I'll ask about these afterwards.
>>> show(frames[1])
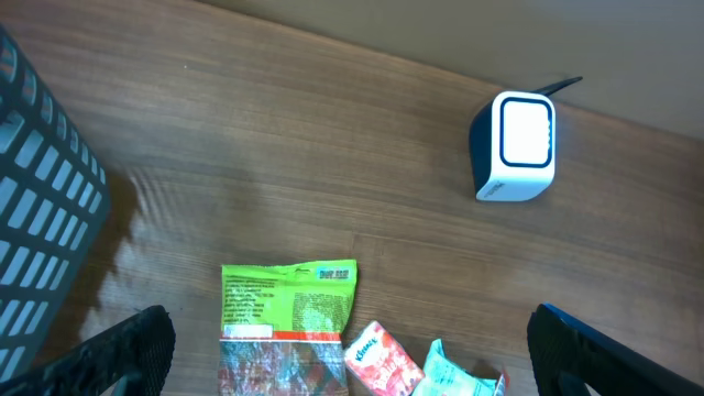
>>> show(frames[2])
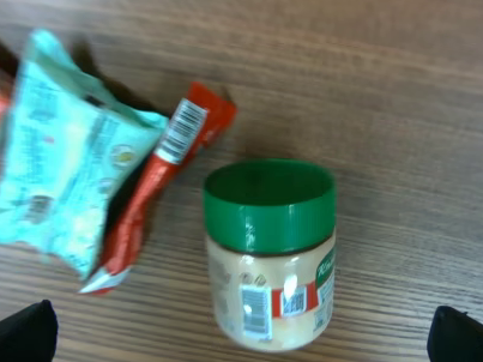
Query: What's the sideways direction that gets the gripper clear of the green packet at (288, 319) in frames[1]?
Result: Right.
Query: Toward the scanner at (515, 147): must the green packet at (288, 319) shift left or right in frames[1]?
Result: Right.
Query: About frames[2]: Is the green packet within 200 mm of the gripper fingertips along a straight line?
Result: Yes.
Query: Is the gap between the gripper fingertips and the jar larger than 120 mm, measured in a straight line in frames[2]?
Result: No.
